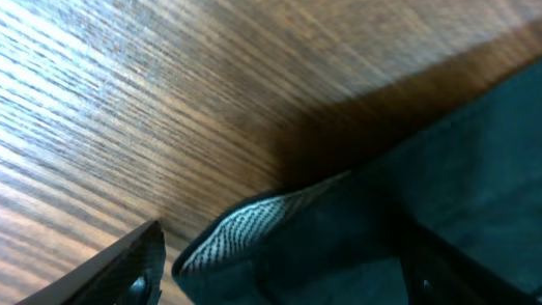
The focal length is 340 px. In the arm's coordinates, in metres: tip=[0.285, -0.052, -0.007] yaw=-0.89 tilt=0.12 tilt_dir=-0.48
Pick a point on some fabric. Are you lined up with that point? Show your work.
Fabric: pixel (482, 204)
Spot straight below the gripper: (281, 231)
Gap right in the image ~ 0.060 m
Gap up in the image ~ 0.006 m
Image right, in the arm's axes = (cos(yaw), sin(yaw)) = (cos(-0.89), sin(-0.89)) = (0.629, -0.777)
Image up, in the arm's axes = (-sin(yaw), cos(yaw)) = (0.777, 0.629)
Move = gap right * image right + gap up * image up = 0.060 * (0.629, -0.777) + 0.006 * (0.777, 0.629) = (0.042, -0.043) m
New position = tip + move = (0.285, -0.052) + (0.042, -0.043) = (0.327, -0.095) m
Length of the move = sqrt(0.042**2 + (-0.043)**2) = 0.060 m
Lined up (within 0.02 m)? 0.060 >= 0.02, so no
